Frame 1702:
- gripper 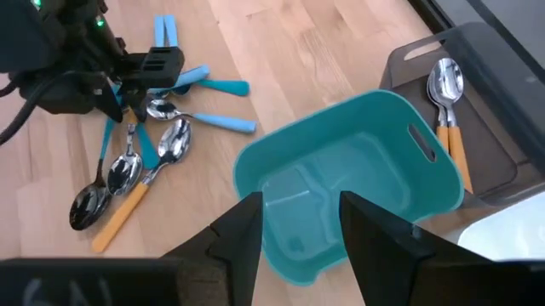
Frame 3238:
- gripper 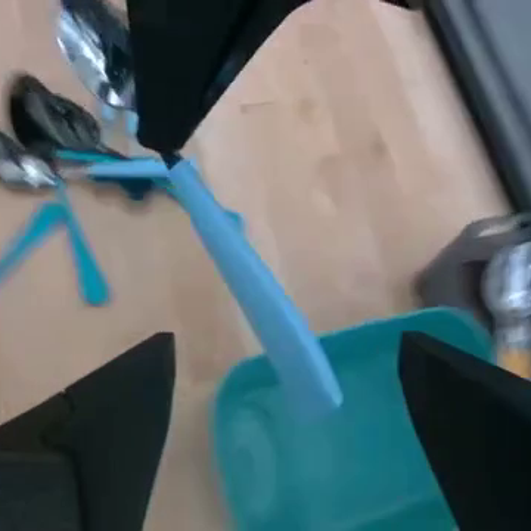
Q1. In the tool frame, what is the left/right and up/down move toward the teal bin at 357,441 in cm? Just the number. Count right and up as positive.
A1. [7.9, -19.6]

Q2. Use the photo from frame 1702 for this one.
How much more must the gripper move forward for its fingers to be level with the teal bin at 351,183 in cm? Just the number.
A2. 21.4

